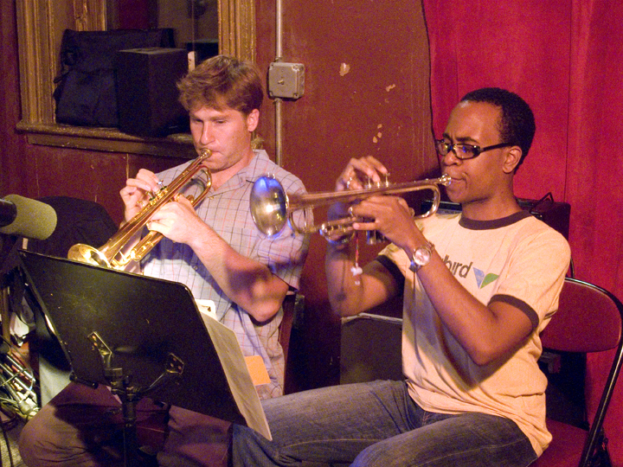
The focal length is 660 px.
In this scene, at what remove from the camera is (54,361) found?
271cm

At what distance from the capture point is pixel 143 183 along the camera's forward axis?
2.16m

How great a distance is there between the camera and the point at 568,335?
80.4 inches

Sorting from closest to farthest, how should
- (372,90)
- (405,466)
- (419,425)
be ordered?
(405,466), (419,425), (372,90)

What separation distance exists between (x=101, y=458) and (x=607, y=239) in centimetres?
195

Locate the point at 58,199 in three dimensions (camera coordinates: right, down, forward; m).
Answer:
(-1.06, -0.14, 2.77)

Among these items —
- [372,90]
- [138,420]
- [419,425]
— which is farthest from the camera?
[372,90]

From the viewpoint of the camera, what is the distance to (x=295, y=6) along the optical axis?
3.02 meters

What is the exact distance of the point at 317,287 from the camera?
3189mm

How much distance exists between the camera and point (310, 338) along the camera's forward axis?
3254 millimetres

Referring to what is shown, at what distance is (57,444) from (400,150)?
1774 millimetres

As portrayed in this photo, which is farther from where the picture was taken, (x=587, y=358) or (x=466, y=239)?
(x=587, y=358)

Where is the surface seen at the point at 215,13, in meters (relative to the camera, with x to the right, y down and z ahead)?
(-0.51, -1.17, 3.53)

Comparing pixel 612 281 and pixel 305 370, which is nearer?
pixel 612 281

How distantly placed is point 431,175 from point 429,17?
0.65m

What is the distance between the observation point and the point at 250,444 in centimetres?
183

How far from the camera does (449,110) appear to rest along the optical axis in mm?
2695

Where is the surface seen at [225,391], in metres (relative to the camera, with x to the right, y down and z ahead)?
(-0.20, 0.38, 1.58)

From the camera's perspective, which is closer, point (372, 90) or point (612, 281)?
point (612, 281)

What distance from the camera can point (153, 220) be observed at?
2010 millimetres

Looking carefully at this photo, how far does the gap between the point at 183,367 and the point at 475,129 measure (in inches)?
39.9

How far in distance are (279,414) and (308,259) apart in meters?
1.39

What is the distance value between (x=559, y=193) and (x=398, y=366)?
2.96 ft
